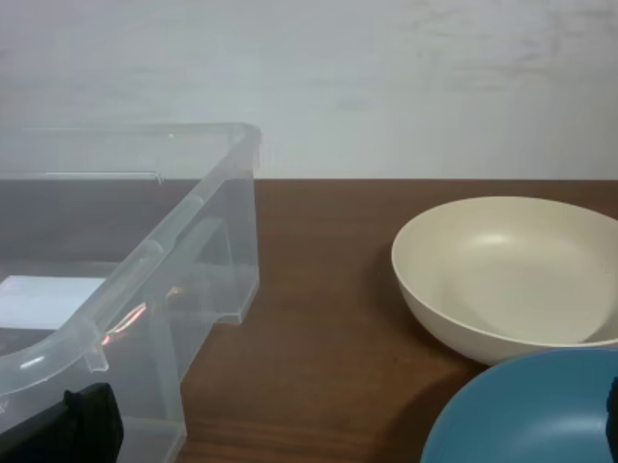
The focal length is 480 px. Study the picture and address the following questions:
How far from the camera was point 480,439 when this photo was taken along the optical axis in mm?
243

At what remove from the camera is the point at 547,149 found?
53.6cm

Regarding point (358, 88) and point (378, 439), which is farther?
point (358, 88)

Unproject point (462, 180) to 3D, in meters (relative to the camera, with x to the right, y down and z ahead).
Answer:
(0.189, -0.062, 0.580)

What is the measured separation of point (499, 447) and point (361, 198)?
1.168ft

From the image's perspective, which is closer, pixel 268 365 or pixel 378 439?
pixel 378 439

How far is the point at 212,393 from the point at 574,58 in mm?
475

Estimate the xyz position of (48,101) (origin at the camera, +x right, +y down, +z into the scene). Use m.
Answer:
(-0.337, -0.169, 0.657)

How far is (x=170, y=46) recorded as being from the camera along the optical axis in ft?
1.92

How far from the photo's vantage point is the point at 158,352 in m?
0.26

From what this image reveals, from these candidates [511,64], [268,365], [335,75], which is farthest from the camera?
[335,75]

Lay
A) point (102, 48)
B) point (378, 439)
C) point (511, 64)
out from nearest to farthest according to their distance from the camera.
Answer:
point (378, 439) < point (511, 64) < point (102, 48)

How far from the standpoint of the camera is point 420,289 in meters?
0.37

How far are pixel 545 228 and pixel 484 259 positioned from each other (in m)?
0.06

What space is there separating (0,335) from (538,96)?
0.56 meters

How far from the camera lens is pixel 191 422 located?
30.9 cm

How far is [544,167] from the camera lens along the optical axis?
1.793 feet

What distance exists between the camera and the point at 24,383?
0.17 metres

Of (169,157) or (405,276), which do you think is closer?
(405,276)

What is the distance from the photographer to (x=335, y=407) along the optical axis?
307 millimetres

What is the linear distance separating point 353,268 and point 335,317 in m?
0.07

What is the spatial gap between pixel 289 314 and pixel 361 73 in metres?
0.30

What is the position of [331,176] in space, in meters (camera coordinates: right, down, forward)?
(0.030, -0.070, 0.618)
